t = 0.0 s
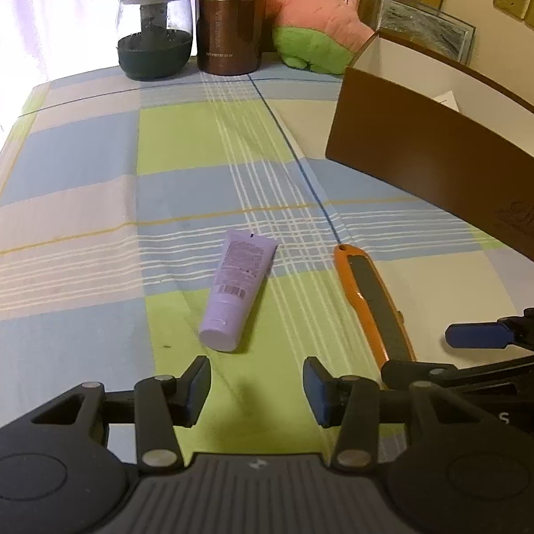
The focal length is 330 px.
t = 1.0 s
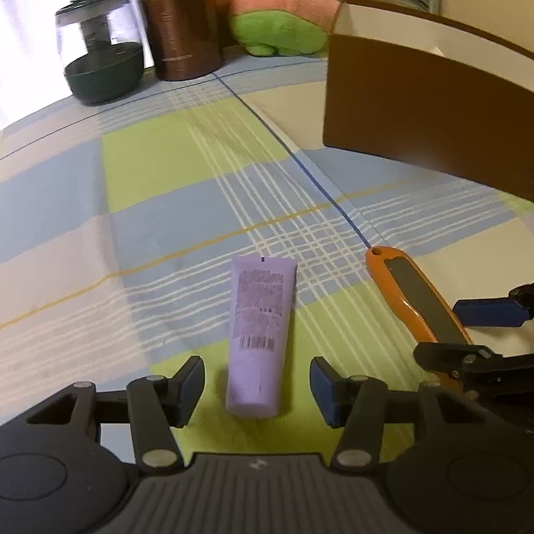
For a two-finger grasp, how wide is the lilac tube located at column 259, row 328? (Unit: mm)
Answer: 33 mm
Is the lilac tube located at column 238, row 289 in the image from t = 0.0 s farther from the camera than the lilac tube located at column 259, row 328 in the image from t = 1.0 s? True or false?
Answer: True
